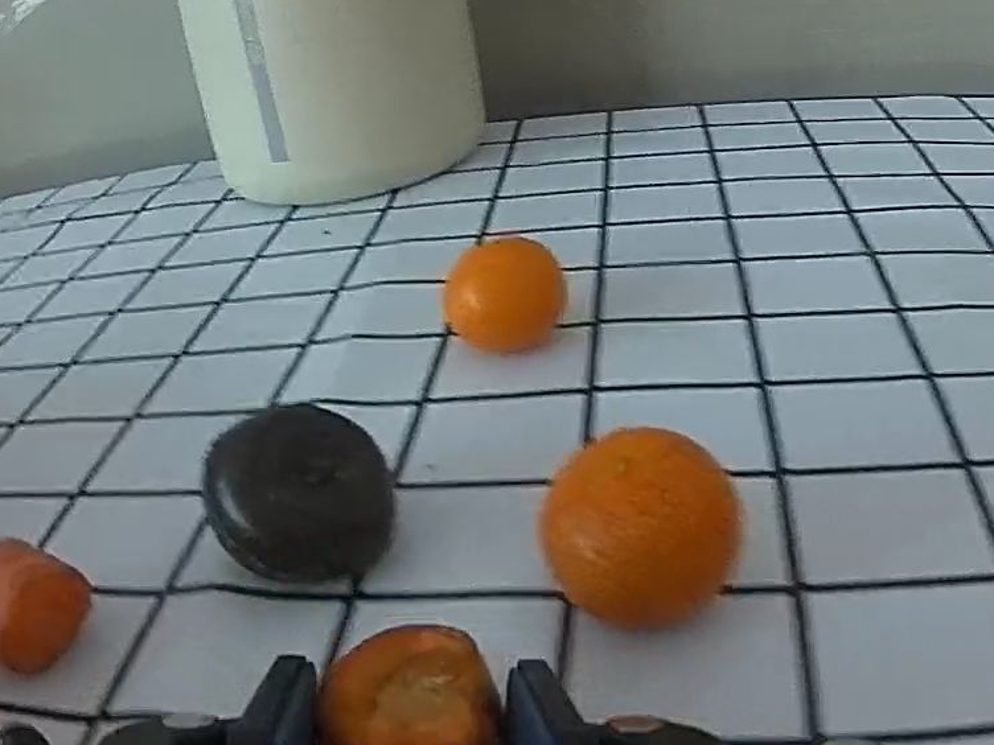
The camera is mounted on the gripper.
Prompt: Is the width of the dark round fruit @ (292, 485) over 3 centimetres? Answer yes or no.
Response: yes

Prompt: To get the dark round fruit @ (292, 485) to the horizontal middle of the wrist-camera image, which way does it need to be moved sideways?
Response: right

